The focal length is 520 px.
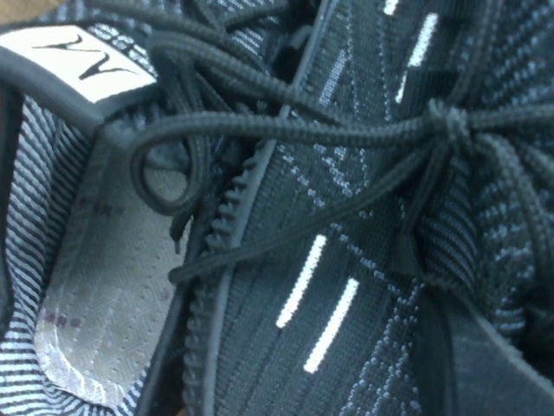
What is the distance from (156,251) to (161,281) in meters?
0.012

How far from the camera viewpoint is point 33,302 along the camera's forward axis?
0.185 m

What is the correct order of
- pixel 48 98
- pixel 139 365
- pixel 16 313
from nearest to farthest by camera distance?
pixel 48 98 → pixel 16 313 → pixel 139 365

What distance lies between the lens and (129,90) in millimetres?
129

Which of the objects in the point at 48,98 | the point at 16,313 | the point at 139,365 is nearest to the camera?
the point at 48,98

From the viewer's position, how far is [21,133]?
0.529 ft

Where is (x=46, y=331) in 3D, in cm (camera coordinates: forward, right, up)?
(20.4, -8.8, -4.3)

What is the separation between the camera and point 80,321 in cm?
20.4

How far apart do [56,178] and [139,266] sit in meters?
0.044

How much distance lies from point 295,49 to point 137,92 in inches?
2.40

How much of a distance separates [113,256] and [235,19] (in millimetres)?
101

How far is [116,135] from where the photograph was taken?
12.2 centimetres

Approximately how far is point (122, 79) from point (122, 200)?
8.4 cm

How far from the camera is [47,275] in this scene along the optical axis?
7.99 inches

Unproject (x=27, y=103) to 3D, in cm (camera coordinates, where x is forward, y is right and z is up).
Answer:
(15.8, -7.3, 3.4)

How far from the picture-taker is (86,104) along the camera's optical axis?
118mm

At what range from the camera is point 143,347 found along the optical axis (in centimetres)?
20.0

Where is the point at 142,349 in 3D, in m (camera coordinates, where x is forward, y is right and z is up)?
(0.200, -0.050, -0.049)

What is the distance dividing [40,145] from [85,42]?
5.1 centimetres

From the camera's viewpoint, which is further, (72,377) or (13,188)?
(72,377)

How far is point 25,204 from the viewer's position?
0.560ft

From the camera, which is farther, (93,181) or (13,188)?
(93,181)

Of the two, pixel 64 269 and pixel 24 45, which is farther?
pixel 64 269
